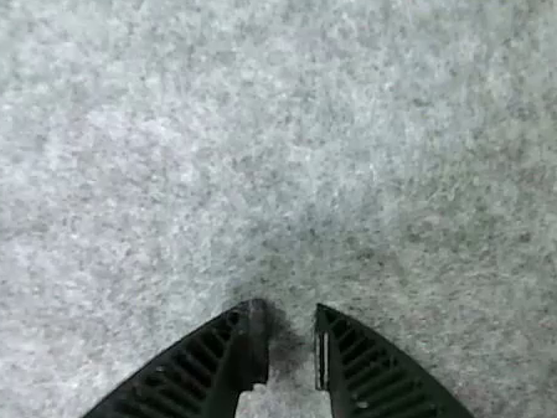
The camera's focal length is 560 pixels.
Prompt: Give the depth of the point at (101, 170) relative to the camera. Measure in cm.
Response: around 11.7cm

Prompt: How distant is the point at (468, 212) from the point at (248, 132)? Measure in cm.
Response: around 4.8cm

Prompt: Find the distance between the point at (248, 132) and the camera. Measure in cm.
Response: around 11.5cm

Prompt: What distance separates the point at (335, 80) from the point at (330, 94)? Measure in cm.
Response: around 0.3cm

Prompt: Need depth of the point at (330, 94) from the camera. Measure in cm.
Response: around 11.3cm

